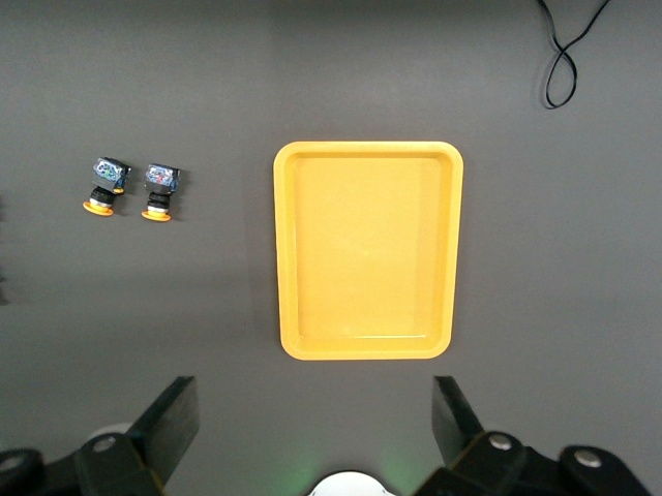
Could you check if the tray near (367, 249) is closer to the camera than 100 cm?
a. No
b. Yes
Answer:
b.
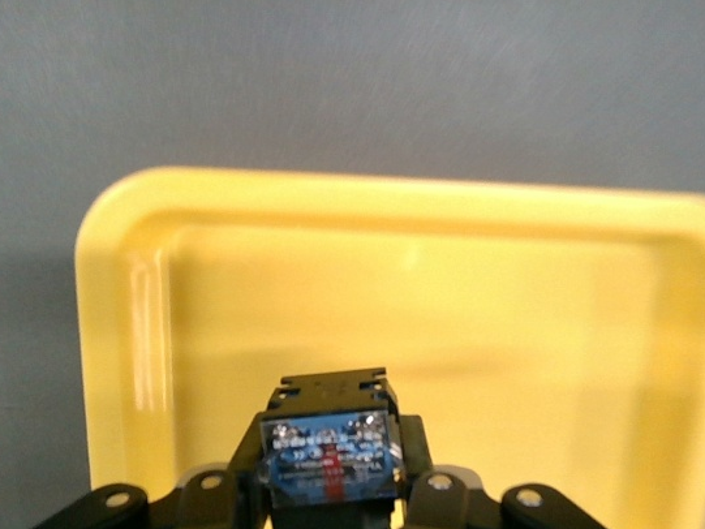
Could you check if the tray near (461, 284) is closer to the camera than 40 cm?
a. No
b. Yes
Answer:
b.
